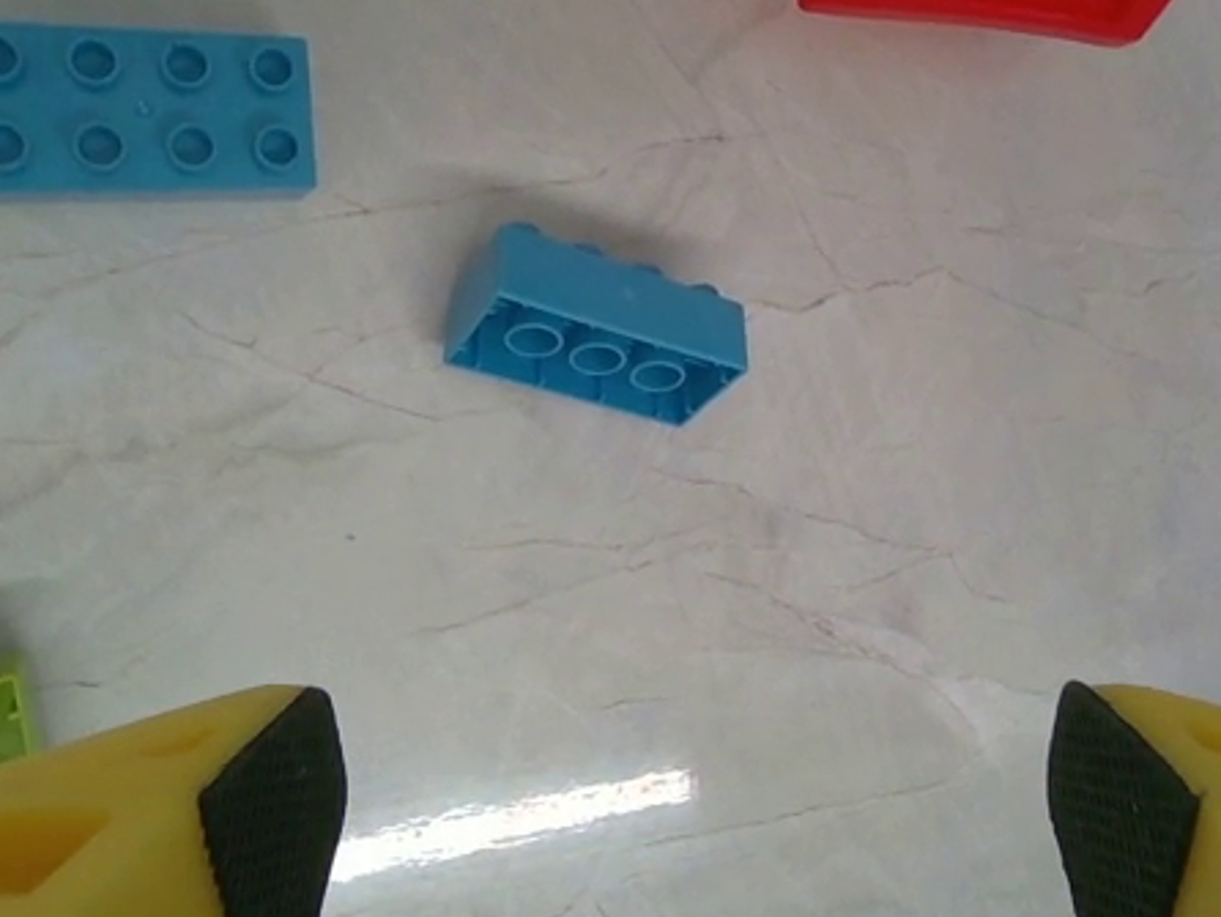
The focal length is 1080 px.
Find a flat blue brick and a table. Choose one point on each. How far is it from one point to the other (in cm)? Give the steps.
Flat blue brick: at (132, 105), depth ≈ 20.6 cm
Table: at (1197, 447), depth ≈ 37.8 cm
Offset in the image plane ≈ 29.9 cm
Depth offset = 37.8 − 20.6 = 17.2 cm
Total distance = √(offset in the image plane² + depth offset²) = √(29.9² + 17.2²) = 34.5 cm
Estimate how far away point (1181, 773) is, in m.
0.07
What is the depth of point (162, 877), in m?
0.06
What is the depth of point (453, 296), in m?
0.25
